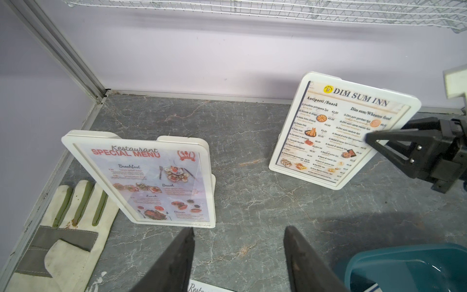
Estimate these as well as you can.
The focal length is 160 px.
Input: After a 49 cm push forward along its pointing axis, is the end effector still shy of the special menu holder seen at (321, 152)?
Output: No
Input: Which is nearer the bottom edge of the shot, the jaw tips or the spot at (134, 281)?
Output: The spot at (134, 281)
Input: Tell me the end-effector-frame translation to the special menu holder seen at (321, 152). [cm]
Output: 16.5 to the right; 6.7 down; 21.0 forward
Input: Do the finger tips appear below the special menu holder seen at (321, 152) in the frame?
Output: Yes
